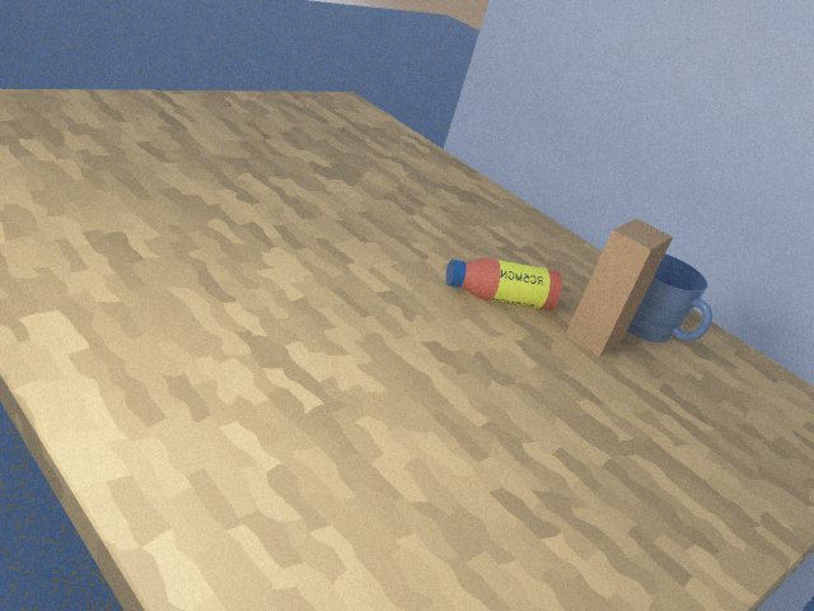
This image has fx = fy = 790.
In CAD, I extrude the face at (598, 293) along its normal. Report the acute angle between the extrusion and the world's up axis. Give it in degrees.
90 degrees.
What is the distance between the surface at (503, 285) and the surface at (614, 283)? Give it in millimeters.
119 mm.
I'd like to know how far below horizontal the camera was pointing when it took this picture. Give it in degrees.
30 degrees.
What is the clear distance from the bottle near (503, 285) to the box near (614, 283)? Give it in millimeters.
28 mm.
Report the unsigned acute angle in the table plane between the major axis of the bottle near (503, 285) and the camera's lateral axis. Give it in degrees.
7 degrees.
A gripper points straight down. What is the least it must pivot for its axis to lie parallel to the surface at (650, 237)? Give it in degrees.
90 degrees.
